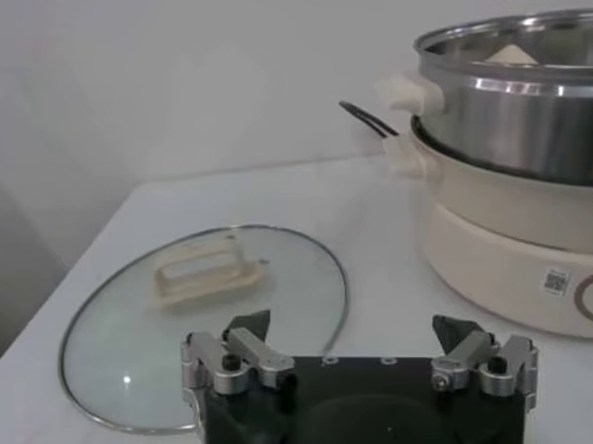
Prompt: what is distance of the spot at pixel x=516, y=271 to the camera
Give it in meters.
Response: The camera is 0.306 m from the spot at pixel x=516, y=271.

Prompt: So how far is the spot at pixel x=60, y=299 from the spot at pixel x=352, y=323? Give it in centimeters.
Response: 32.5 cm

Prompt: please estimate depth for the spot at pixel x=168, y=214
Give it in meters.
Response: The camera is 0.605 m from the spot at pixel x=168, y=214.

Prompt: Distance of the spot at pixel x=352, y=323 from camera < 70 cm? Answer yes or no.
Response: Yes.

